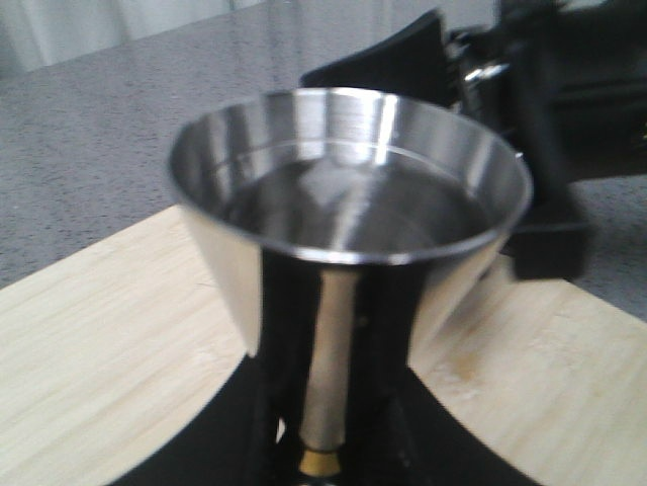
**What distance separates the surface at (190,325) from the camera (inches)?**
9.1in

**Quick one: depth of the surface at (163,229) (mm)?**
286mm

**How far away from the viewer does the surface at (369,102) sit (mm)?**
93mm

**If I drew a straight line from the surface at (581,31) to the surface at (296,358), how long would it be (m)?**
0.163m

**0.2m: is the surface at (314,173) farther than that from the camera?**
No

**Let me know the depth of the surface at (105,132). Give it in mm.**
412mm

